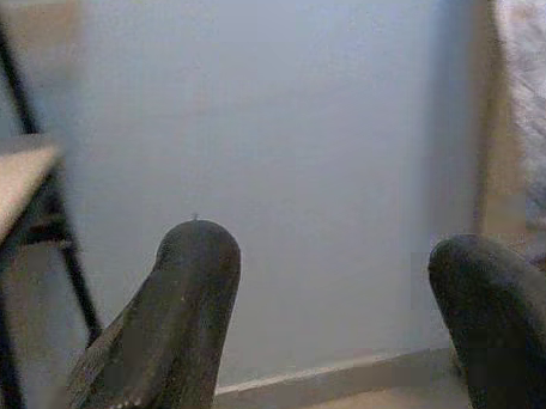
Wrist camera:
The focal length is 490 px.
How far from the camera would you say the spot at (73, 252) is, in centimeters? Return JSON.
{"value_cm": 76.8}
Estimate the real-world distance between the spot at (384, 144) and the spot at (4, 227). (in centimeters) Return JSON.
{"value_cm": 56.8}
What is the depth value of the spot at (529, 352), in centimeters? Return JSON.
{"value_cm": 6.5}
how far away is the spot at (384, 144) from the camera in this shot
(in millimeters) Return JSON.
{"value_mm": 808}
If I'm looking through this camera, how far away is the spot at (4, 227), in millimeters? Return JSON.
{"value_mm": 465}
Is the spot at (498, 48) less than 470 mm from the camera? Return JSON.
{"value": false}
